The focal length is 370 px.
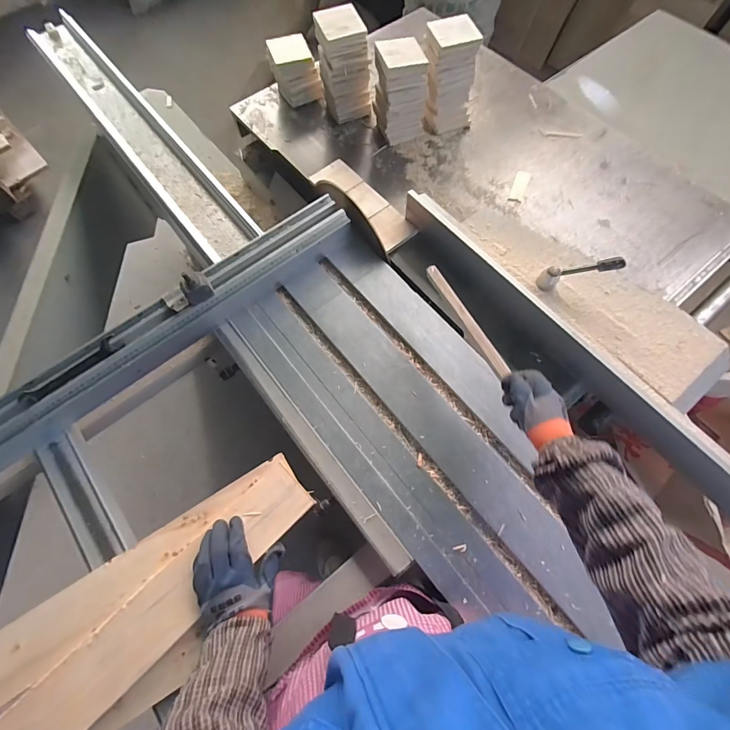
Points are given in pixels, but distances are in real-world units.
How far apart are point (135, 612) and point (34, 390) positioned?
385mm

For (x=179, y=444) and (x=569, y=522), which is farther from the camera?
(x=179, y=444)

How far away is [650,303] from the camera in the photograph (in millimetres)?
650

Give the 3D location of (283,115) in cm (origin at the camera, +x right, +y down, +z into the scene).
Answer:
(-20.6, -63.0, 94.1)

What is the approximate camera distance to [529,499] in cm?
58.8

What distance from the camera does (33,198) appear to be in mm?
1960

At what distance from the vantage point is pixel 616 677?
225mm

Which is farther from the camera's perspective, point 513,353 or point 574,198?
point 574,198

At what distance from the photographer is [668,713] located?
20.2 centimetres

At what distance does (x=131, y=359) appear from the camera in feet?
2.110

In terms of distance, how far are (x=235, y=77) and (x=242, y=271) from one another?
6.968 feet

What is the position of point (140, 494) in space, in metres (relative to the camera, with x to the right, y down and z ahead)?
(-0.773, 0.448, 1.284)

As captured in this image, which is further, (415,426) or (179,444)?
(179,444)

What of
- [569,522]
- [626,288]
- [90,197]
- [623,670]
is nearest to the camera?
[623,670]

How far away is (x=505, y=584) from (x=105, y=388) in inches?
28.26

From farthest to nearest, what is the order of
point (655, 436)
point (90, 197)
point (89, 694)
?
point (90, 197), point (655, 436), point (89, 694)

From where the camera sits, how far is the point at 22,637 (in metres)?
0.509

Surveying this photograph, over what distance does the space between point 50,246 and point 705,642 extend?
5.260 feet

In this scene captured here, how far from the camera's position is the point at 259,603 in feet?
1.732

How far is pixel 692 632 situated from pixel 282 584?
776 millimetres

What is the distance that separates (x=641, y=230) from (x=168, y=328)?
0.945m

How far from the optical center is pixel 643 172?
32.17 inches

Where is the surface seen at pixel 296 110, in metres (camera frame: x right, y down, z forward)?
(-0.173, -0.641, 0.940)
